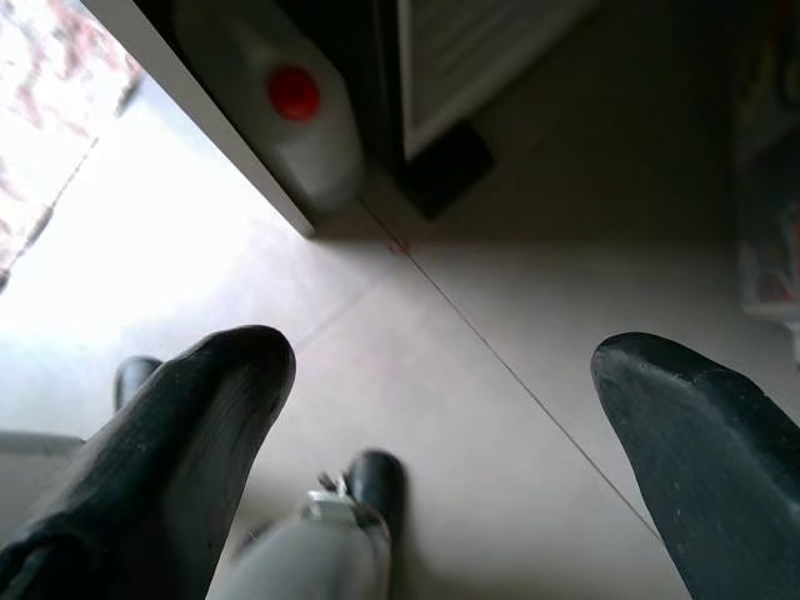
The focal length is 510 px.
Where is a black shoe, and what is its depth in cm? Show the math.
Position in the image: (376, 475)
Endpoints: (357, 456), (404, 514)
Size in the image = √((404 − 357)² + (514 − 456)²) = 75 px
Actual size ≈ 9.2 cm
Depth = focal length × actual size ÷ size in the image = 510 × 9.2 ÷ 75 = 62.6 cm
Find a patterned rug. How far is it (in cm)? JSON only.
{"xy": [68, 75], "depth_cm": 71.6}
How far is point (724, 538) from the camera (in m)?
0.067
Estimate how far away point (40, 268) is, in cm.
69.1
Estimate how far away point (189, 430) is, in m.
0.064
